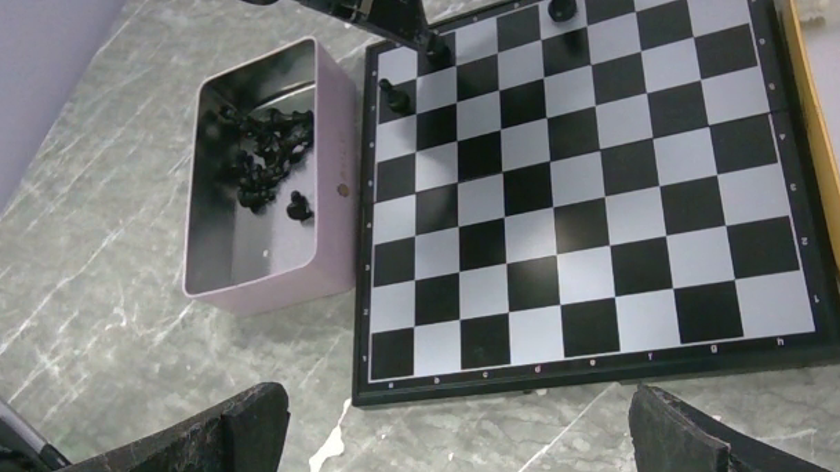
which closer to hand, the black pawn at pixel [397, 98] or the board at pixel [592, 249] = board
